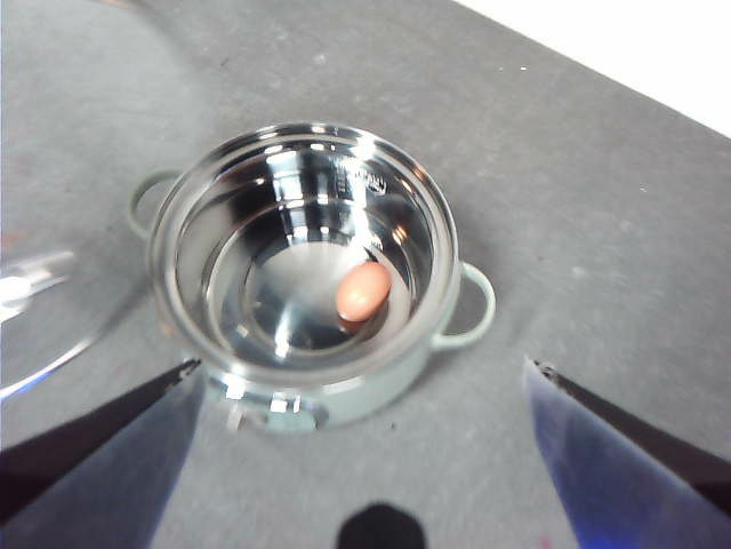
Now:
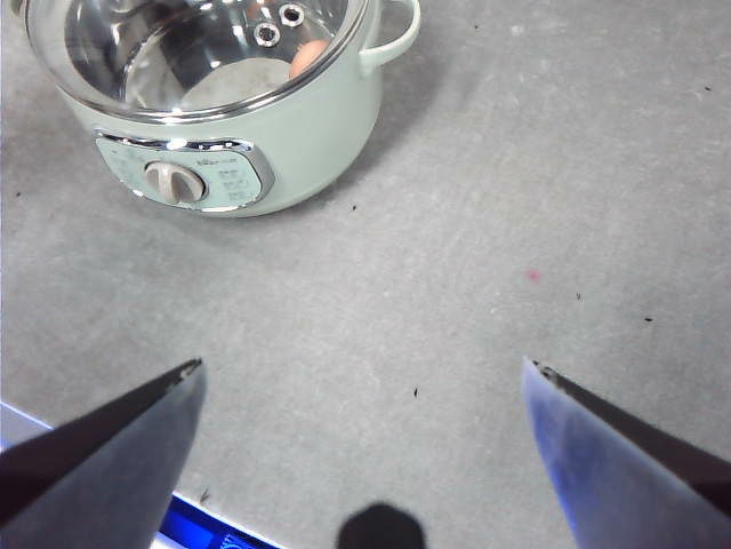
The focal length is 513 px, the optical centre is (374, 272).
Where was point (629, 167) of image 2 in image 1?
hidden
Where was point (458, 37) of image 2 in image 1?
[522, 265]
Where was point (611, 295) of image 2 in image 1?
out of view
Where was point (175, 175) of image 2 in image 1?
[244, 415]
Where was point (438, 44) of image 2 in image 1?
[502, 268]
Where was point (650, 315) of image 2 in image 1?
out of view
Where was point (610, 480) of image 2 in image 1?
on the gripper
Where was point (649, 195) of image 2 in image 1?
hidden
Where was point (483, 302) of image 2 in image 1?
out of view
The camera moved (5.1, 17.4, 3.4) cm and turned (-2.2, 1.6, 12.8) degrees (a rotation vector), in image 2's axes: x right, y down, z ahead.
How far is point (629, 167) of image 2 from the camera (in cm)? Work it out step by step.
Same point in image 1: hidden, so can't triangulate
Depth by eye: about 44.7 cm
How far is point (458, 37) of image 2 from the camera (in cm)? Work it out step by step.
Same point in image 1: (522, 265)
Lens distortion: small
Without the rotation = (522, 265) rotated by (2.2, -1.6, -12.8) degrees = (500, 215)
Shift in y = 215 - 37 = 178 px
Pixels from centre = 215 - 272 = -57 px
Depth = (focal length * move down - pixels from centre * move ahead) / shift = (513 * 17.4 - (-57) * 3.4) / 178 = (8926.2 - (-193.8)) / 178 = 9120 / 178 = 51.2 cm
